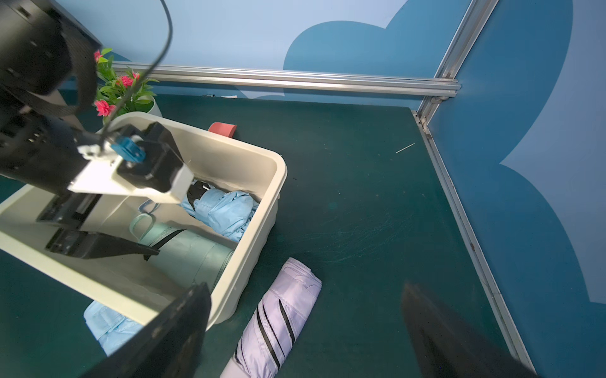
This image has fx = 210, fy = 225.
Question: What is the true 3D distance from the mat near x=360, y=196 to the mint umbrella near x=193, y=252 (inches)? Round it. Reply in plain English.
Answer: My estimate is 13 inches.

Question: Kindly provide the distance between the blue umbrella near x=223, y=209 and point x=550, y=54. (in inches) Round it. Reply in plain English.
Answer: They're about 22 inches apart.

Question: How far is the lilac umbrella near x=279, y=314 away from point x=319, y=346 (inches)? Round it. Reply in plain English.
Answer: Estimated: 3 inches.

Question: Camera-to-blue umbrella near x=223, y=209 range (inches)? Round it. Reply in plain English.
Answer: Looks like 14 inches.

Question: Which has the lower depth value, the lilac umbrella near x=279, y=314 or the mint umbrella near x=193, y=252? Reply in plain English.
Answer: It looks like the lilac umbrella is nearer.

